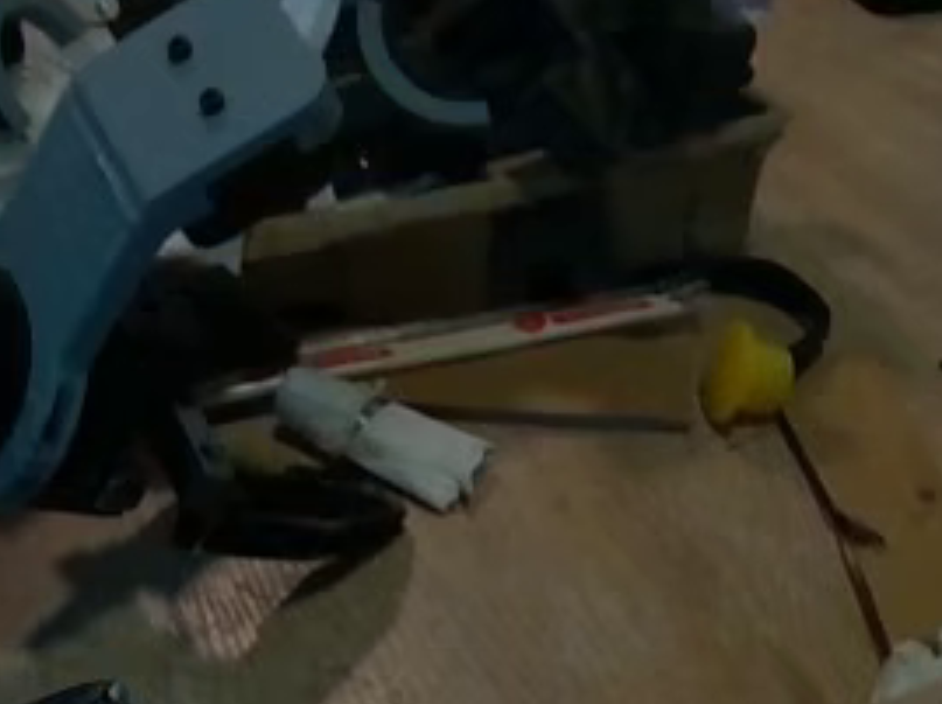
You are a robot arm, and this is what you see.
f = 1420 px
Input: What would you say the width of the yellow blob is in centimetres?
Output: 2.7 cm
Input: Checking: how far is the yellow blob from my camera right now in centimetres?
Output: 42.1 cm
